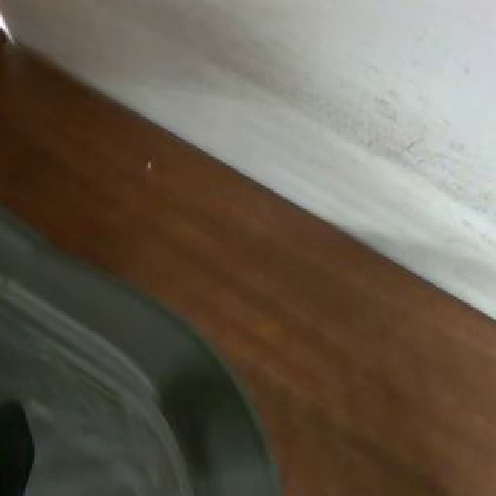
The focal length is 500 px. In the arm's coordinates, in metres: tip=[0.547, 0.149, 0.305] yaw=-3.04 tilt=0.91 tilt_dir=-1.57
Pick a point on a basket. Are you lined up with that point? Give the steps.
Basket: at (110, 348)
Going straight down, the gripper lands at: (257, 440)
Gap right in the picture: about -0.039 m
Gap up in the picture: about 0.022 m
Picture right, in the arm's axes = (cos(yaw), sin(yaw)) = (cos(-3.04), sin(-3.04)) = (-0.995, -0.101)
Picture up, in the arm's axes = (-sin(yaw), cos(yaw)) = (0.101, -0.995)
Move = gap right * picture right + gap up * picture up = -0.039 * (-0.995, -0.101) + 0.022 * (0.101, -0.995) = (0.041, -0.018) m
Goal = tip + move = (0.547, 0.149) + (0.041, -0.018) = (0.588, 0.131) m
Distance to move = sqrt(0.041^2 + (-0.018)^2) = 0.045 m
Lined up (within 0.02 m)? 0.045 >= 0.02, so no
